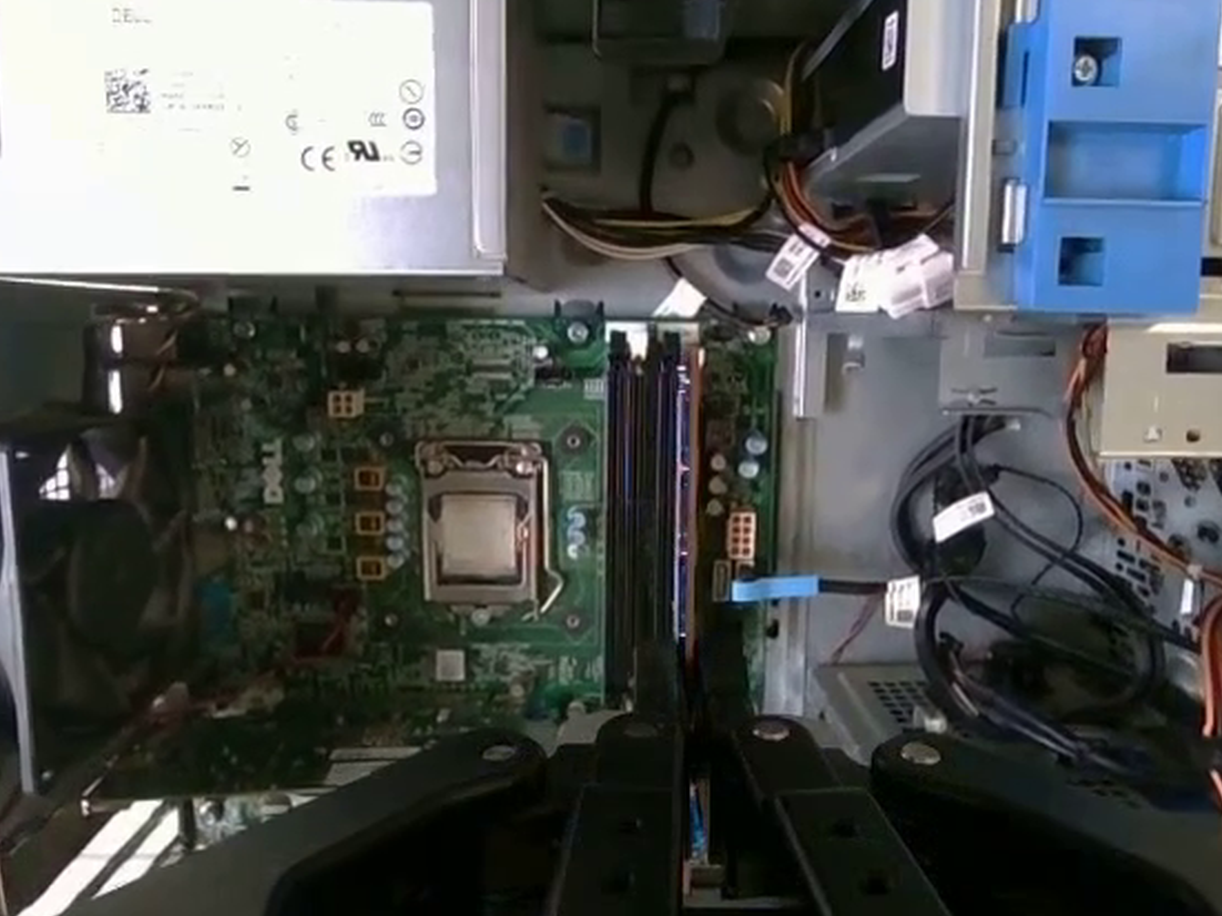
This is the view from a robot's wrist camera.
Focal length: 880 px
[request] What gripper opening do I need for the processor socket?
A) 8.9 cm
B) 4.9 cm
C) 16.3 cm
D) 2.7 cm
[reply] B)
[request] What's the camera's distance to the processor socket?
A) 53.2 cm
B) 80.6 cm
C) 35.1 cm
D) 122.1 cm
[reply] C)
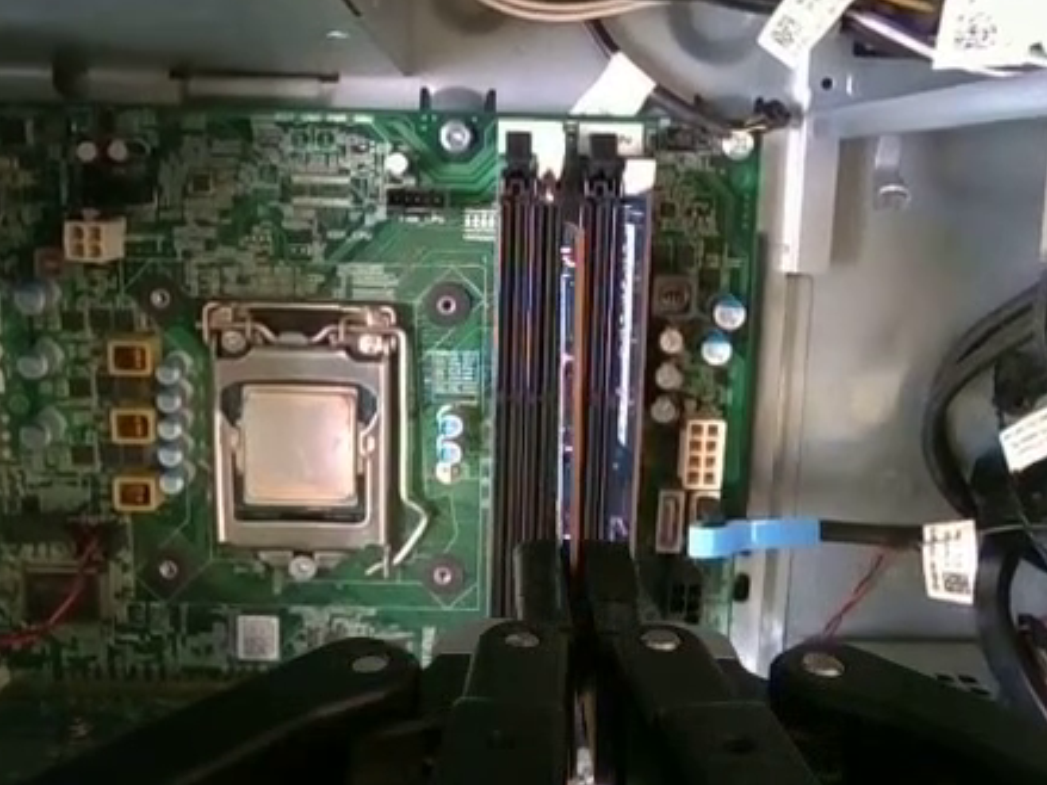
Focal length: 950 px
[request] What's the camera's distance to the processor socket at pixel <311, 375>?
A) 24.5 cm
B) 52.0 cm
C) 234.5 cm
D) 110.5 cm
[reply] A)
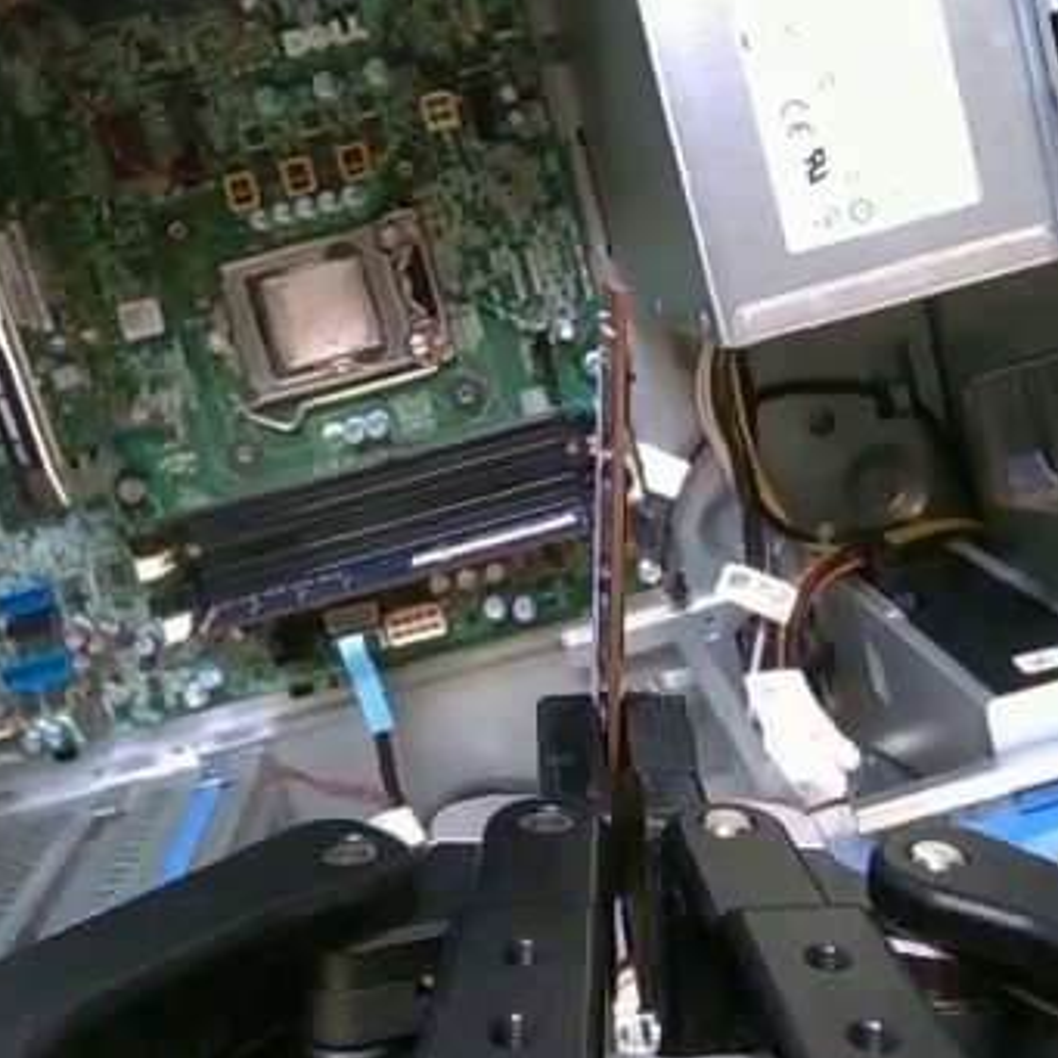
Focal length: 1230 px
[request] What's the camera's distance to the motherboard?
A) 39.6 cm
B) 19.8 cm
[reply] A)
